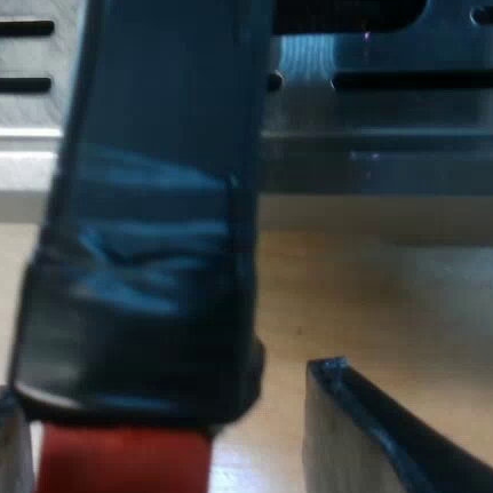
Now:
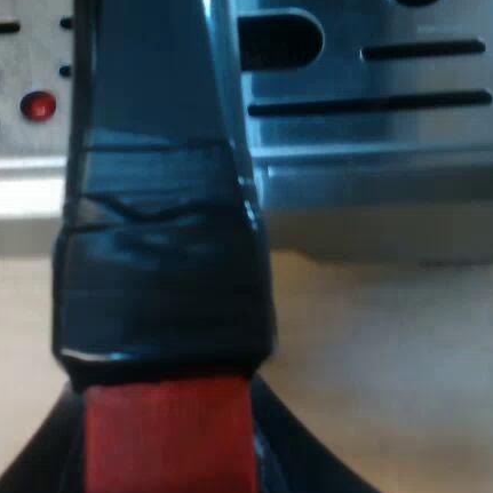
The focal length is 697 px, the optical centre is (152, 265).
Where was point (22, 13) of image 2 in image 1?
out of view
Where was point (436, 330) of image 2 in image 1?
out of view
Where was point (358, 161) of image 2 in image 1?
[457, 147]
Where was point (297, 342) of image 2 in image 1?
[367, 323]
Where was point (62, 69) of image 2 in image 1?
hidden
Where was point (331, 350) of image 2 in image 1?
[403, 334]
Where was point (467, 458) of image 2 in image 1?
out of view
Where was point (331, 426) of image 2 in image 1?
hidden
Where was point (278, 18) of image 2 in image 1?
out of view
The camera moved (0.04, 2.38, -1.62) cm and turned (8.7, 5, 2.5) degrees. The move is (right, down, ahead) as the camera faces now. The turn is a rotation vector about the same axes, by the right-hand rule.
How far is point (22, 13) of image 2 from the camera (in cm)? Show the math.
Same point in image 1: out of view, so can't triangulate
Depth by eye ~ 21.3 cm
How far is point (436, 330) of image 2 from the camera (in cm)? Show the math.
Same point in image 1: out of view, so can't triangulate
Depth by eye ~ 23.8 cm
